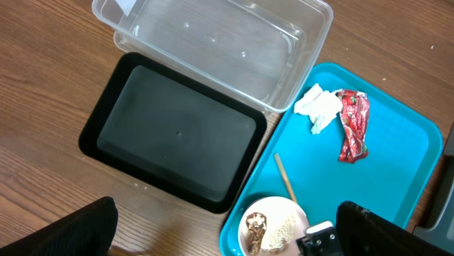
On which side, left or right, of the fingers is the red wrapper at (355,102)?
I'd say right.

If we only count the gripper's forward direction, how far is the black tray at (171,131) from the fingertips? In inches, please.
Something like 11.7 inches.

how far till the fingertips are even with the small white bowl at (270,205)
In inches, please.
It's 9.0 inches.

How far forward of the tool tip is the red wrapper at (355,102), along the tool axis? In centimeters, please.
Roughly 33.0 centimeters.

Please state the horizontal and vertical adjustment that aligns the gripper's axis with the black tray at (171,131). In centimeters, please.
To line the gripper up with the black tray at (171,131) in its own frame, it should move 10.1 centimeters left and 11.4 centimeters down.

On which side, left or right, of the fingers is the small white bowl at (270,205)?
Right.

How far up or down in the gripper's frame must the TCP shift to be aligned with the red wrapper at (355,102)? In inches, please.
The up/down move of the end effector in its own frame that lines it up with the red wrapper at (355,102) is 2.7 inches down.

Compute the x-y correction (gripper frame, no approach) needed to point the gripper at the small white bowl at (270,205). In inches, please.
It's 2.9 inches right and 8.8 inches down in the gripper's frame.

